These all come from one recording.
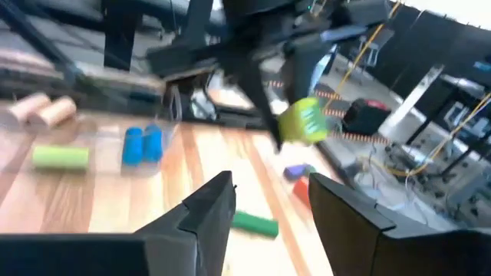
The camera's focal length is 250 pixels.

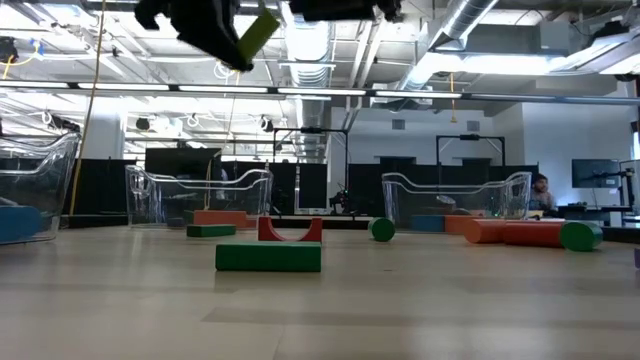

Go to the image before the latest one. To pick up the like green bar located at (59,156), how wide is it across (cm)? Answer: 2.9 centimeters
